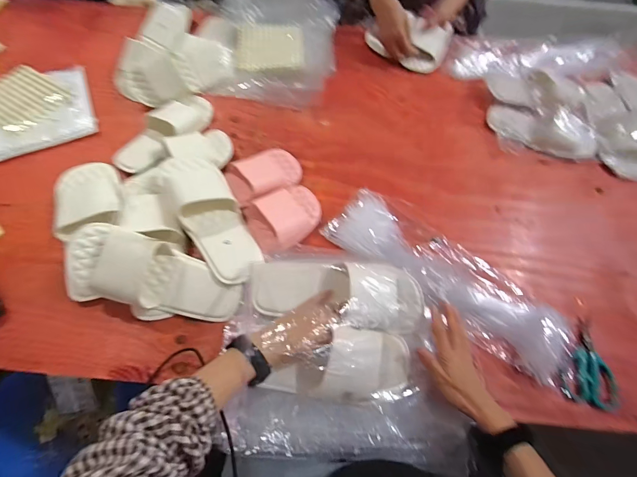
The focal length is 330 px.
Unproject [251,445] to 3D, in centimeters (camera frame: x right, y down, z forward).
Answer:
(-9.5, 29.4, 46.3)

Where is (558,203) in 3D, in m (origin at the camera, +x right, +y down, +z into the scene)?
(0.496, -0.073, 0.674)

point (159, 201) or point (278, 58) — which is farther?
point (278, 58)

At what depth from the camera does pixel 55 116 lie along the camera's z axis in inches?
27.41

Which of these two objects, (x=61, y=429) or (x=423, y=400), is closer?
(x=423, y=400)

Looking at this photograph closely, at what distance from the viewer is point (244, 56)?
0.798m

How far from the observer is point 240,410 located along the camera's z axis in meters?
0.478

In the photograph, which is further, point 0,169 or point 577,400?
point 0,169

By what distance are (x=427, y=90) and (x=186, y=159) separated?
586 millimetres

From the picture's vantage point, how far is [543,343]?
530 millimetres

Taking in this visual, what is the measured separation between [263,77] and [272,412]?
2.234ft

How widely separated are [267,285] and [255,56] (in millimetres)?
591

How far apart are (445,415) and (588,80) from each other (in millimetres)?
840

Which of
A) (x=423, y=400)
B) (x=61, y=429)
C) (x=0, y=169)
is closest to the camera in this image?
(x=423, y=400)

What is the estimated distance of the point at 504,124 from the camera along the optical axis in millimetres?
745

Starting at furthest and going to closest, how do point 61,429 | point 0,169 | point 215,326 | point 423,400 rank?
point 61,429
point 0,169
point 215,326
point 423,400

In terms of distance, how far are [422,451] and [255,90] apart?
766 mm

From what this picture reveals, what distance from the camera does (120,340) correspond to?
53.9cm

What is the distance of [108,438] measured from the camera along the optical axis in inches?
11.92

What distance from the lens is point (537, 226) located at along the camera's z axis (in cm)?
67.4

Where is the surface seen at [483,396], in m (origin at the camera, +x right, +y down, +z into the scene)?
(0.231, 0.222, 0.456)

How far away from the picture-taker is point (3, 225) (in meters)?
0.617

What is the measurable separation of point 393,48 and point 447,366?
0.723m
